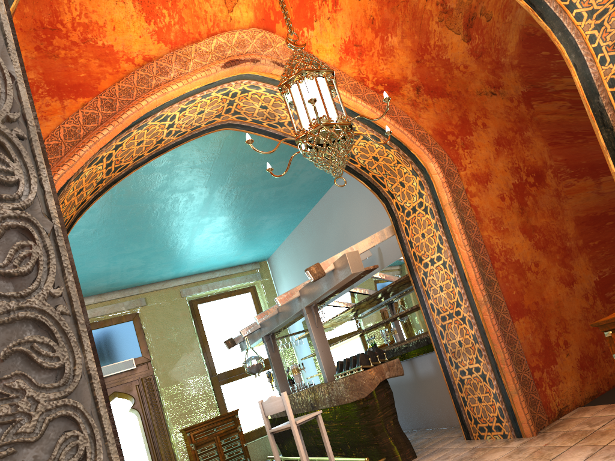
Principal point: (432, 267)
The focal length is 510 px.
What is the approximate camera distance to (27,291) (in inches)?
33.1

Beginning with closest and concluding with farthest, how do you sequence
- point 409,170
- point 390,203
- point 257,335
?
point 409,170 < point 390,203 < point 257,335

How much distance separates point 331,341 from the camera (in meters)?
10.3

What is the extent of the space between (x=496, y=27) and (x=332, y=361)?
16.3 feet

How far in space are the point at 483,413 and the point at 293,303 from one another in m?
3.29

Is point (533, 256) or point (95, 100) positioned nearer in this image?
point (95, 100)

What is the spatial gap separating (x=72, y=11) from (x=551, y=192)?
5.32 m

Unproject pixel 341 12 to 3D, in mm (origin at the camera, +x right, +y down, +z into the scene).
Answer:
(-984, -2667, 5363)

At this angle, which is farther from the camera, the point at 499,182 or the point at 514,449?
the point at 499,182

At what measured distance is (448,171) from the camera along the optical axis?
19.3ft

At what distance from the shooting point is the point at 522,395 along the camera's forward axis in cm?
544

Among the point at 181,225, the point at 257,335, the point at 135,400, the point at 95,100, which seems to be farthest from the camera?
the point at 135,400

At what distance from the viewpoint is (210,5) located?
4.61m

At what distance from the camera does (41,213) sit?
0.89 m

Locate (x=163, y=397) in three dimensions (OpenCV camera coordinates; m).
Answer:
(-5.48, 2.70, 10.59)

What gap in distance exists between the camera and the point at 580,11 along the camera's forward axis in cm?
388

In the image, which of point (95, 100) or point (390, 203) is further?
point (390, 203)

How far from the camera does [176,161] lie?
629cm

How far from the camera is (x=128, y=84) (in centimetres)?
428

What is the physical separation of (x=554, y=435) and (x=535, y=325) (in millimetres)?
1297

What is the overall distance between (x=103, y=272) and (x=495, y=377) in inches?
301

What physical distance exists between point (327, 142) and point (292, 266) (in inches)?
296

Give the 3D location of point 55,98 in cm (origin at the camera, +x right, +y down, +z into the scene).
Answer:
(-294, -131, 398)
